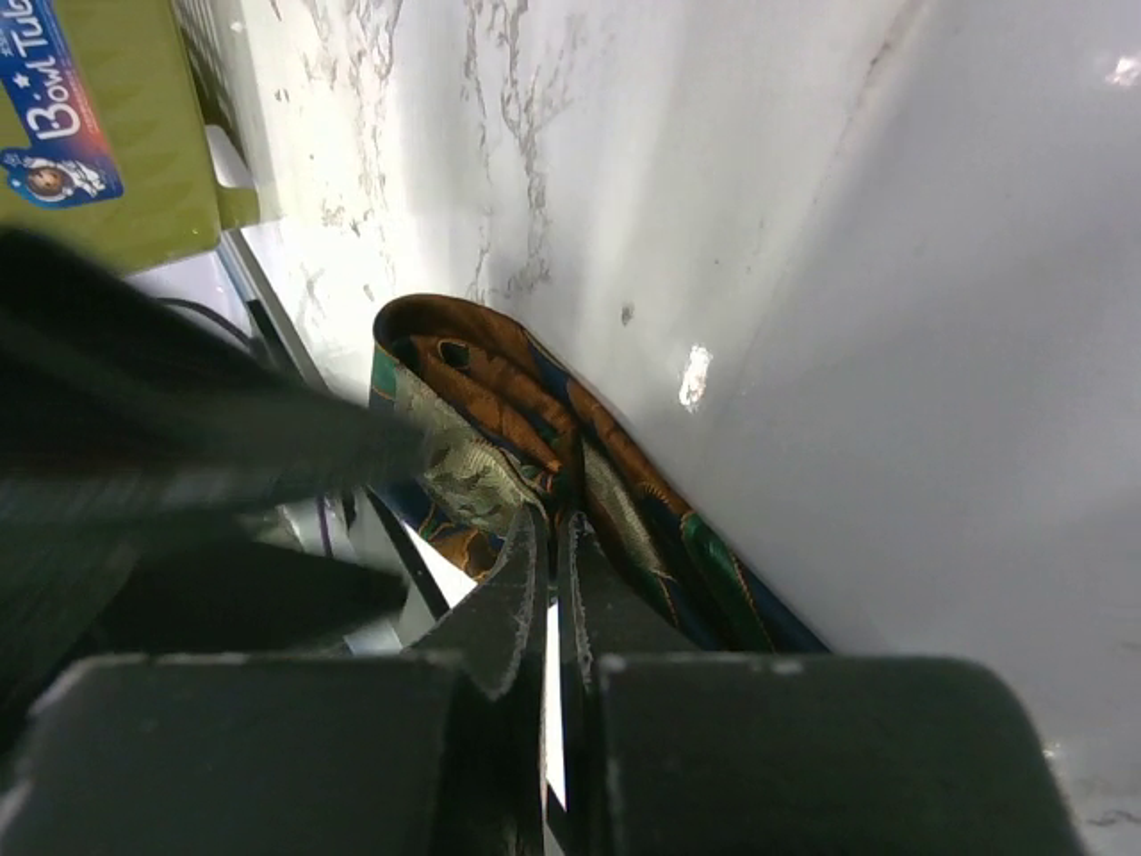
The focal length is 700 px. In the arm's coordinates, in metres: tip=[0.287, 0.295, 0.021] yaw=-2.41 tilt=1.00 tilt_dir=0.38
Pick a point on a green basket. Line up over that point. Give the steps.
Green basket: pixel (172, 213)
Where the gripper would land: (613, 501)
Gap right in the image ≈ -0.339 m
Gap up in the image ≈ -0.006 m, after correcting for the viewing angle (in raw pixels, the point is above the landing spot)
Image right, in the arm's axes = (cos(yaw), sin(yaw)) = (cos(-2.41), sin(-2.41)) = (-0.744, -0.668)
Image up, in the arm's axes = (-sin(yaw), cos(yaw)) = (0.668, -0.744)
Move = gap right × image right + gap up × image up = -0.339 × (-0.744, -0.668) + (-0.006) × (0.668, -0.744) = (0.248, 0.231) m
Goal = tip + move = (0.287, 0.295) + (0.248, 0.231) = (0.535, 0.526) m
Length of the move = √(0.248² + 0.231²) = 0.339 m
Lined up before moving (within 0.02 m)? 0.339 ≥ 0.02, so no
